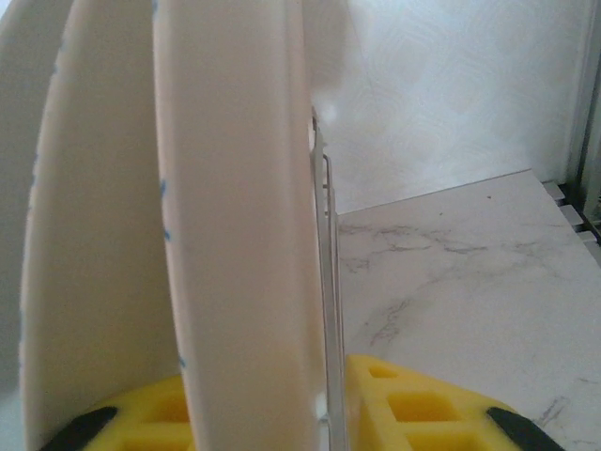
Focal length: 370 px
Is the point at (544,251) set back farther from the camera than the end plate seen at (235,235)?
yes
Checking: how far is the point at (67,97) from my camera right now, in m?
0.062 metres
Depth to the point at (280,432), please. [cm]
5.3 centimetres
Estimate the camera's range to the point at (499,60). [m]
0.250 metres
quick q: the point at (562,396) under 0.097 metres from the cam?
no
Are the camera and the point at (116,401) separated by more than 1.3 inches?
yes
